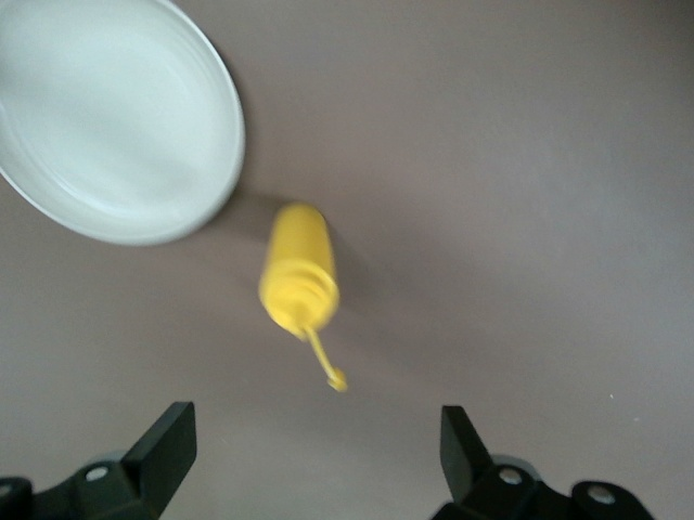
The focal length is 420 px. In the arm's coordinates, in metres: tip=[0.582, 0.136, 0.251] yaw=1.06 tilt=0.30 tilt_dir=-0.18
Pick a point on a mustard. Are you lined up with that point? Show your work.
Mustard: pixel (298, 269)
Going straight down, the gripper lands at: (311, 273)
Error right in the picture ≈ -0.009 m
Error up in the picture ≈ 0.002 m
Picture right, in the arm's axes = (cos(yaw), sin(yaw)) = (cos(1.06), sin(1.06)) = (0.489, 0.872)
Picture up, in the arm's axes = (-sin(yaw), cos(yaw)) = (-0.872, 0.489)
Move = error right × picture right + error up × picture up = -0.009 × (0.489, 0.872) + 0.002 × (-0.872, 0.489) = (-0.006, -0.007) m
Goal = tip + move = (0.582, 0.136) + (-0.006, -0.007) = (0.576, 0.129) m
Length of the move = √((-0.006)² + (-0.007)²) = 0.009 m
Lined up (within 0.02 m)? 0.009 < 0.02, so yes
